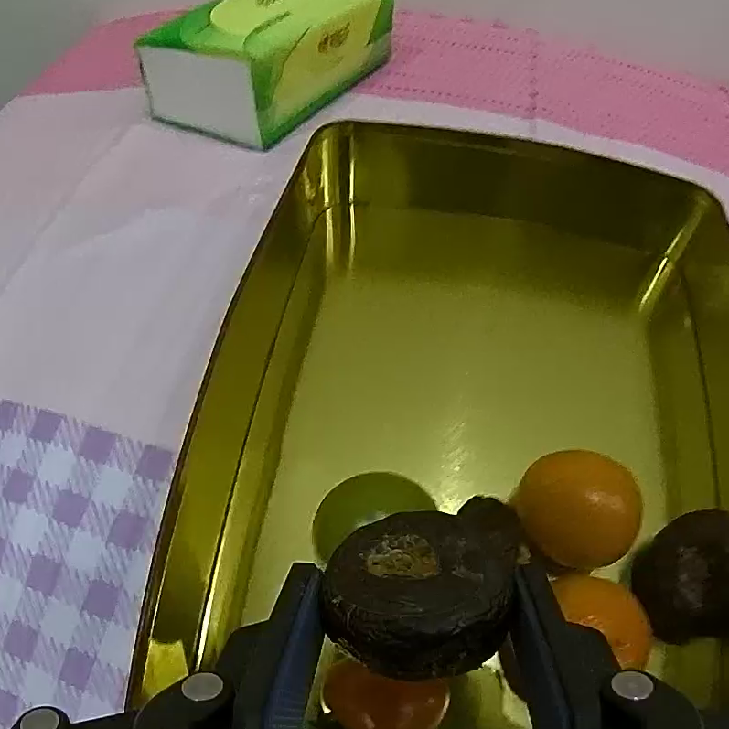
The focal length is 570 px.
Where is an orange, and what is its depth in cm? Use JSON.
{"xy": [576, 500], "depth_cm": 15.9}
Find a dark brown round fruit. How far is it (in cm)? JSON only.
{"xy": [419, 587], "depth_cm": 10.2}
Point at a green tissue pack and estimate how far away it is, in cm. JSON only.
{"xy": [251, 63], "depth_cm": 22.4}
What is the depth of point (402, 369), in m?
0.21
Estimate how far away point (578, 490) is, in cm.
16.0
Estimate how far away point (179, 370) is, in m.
0.20
